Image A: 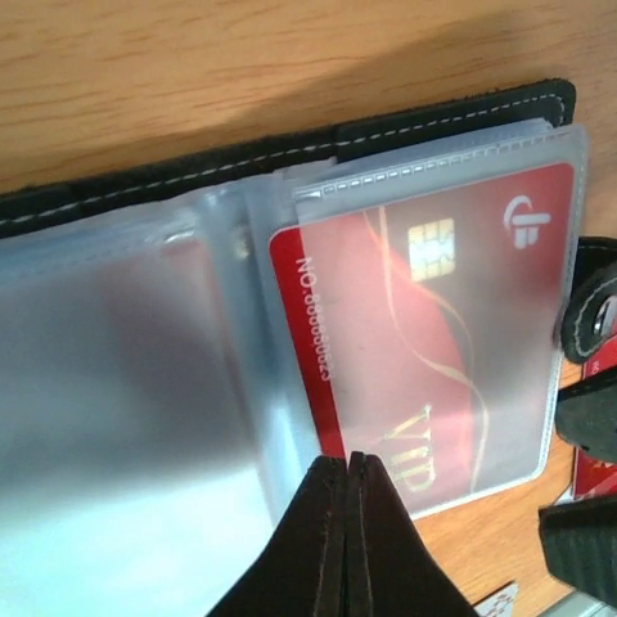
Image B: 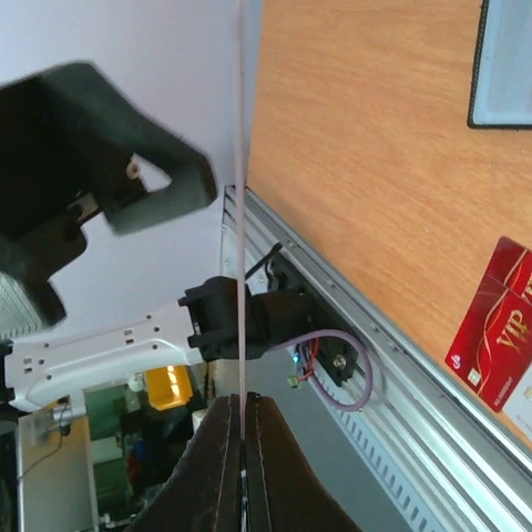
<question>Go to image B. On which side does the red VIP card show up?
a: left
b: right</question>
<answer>b: right</answer>
